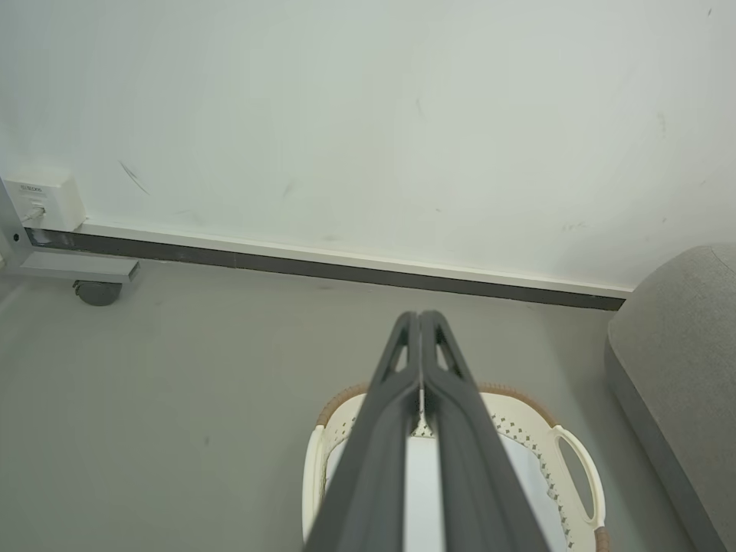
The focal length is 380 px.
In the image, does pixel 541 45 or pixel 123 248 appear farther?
pixel 123 248

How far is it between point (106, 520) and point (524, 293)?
824 mm

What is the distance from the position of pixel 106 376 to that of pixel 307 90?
533mm

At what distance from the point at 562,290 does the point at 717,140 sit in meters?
0.407

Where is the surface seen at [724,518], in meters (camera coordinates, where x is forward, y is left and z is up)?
(0.378, -0.430, -0.295)

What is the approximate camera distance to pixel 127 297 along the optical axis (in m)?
0.722

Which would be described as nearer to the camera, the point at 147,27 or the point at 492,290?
the point at 147,27

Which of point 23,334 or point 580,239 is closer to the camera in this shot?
point 23,334

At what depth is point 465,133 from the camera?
64.3cm

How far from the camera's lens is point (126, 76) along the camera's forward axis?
61.3 centimetres

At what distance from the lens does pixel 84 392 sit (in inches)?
22.26

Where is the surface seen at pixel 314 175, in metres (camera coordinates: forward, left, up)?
(0.700, 0.094, 0.182)

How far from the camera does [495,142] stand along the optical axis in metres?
0.650

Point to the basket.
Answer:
(580,468)

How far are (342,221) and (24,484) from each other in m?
0.588

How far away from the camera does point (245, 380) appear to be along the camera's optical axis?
2.011 ft

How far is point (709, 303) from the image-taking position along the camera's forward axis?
453 millimetres

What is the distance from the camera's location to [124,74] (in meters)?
0.611
